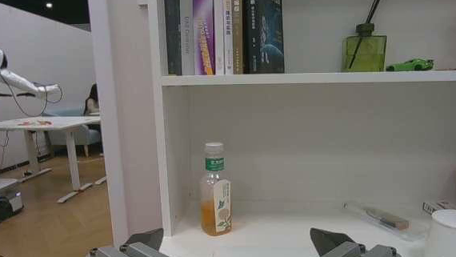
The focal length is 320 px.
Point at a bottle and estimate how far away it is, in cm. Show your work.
Pixel: (215, 187)
Edges: (200, 189), (230, 188)
Apparent size = √((230 − 200)² + (189 − 188)²) = 30 px
True size ≈ 6.7 cm
Depth = focal length × true size ÷ apparent size = 320 × 6.7 ÷ 30 = 71.5 cm
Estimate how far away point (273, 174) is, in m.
0.890
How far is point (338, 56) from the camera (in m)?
0.796
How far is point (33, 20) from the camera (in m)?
4.245
